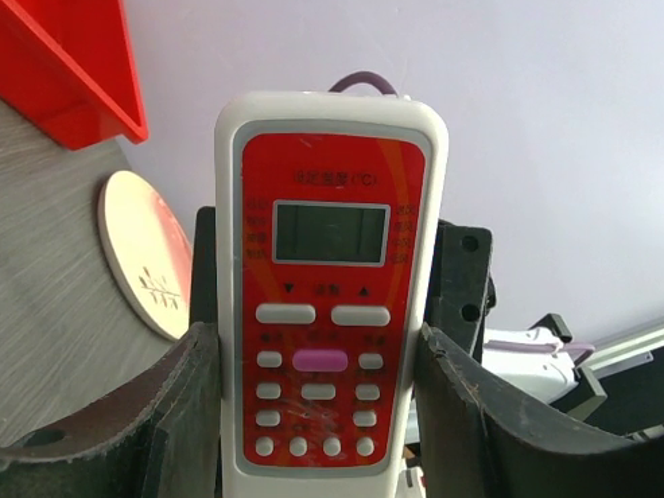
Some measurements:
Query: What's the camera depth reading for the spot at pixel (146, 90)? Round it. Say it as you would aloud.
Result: Sixty-eight centimetres
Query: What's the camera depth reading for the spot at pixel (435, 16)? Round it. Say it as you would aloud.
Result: Sixty-seven centimetres
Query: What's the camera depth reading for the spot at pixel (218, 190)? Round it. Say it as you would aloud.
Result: Twelve centimetres
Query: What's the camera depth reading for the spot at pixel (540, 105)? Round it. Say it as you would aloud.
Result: Seventy centimetres
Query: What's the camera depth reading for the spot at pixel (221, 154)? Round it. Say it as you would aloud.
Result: Twelve centimetres
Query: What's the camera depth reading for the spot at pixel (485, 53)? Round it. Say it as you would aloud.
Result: Sixty-eight centimetres
